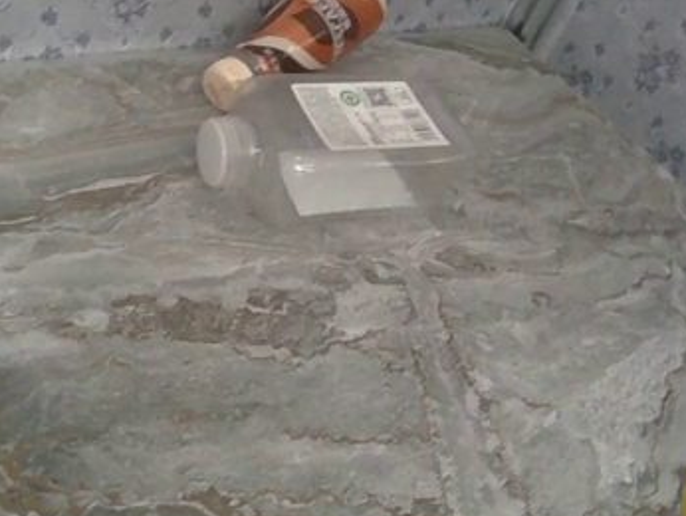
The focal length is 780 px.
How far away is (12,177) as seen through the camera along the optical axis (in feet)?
1.320

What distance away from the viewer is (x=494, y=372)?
430mm

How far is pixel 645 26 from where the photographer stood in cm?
70.9

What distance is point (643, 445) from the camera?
0.432 metres

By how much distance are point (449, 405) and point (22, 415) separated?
20.4 centimetres

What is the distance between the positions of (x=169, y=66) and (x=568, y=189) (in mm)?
301

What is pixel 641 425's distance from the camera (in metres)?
0.440

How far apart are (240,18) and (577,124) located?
292 mm

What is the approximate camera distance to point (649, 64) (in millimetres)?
717

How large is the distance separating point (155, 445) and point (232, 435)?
3.5 centimetres

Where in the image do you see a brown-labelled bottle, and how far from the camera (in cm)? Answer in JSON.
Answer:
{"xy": [314, 28], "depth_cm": 51.9}

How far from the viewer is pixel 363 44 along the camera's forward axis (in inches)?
24.58

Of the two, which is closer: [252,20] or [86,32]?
[86,32]

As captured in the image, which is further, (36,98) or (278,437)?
(36,98)

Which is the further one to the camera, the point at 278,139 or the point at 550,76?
the point at 550,76

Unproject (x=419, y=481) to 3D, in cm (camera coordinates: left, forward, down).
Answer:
(-3.4, 36.8, 10.1)

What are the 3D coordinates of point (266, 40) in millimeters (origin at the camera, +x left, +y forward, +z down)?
(51, 503, -144)

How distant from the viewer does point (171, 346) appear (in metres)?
0.368

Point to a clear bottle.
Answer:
(334, 153)
